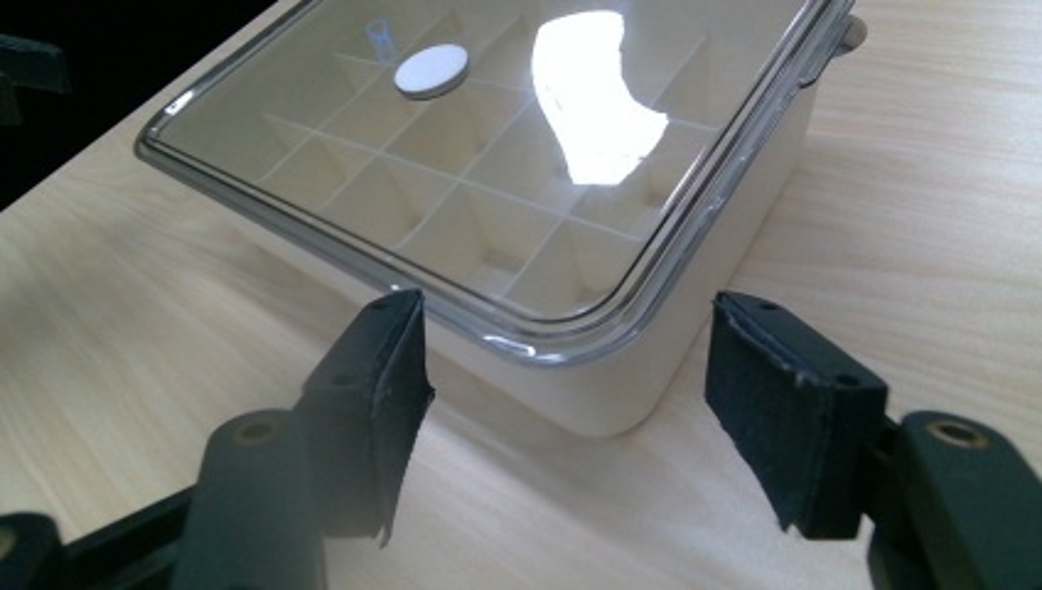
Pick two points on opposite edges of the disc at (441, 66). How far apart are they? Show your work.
True size ≈ 3.4 cm
Edges: (399, 88), (467, 54)
Apparent size = √((467 - 399)² + (88 - 54)²) = 76 px
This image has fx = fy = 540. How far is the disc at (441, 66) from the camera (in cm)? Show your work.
Depth = focal length · true size / apparent size = 540 · 3.4 / 76 = 24.2 cm
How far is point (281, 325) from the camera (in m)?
0.286
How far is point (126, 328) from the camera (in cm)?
32.3
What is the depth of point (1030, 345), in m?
0.182
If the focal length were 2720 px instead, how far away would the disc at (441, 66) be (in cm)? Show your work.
Depth = focal length · true size / apparent size = 2720 · 3.4 / 76 = 121.7 cm
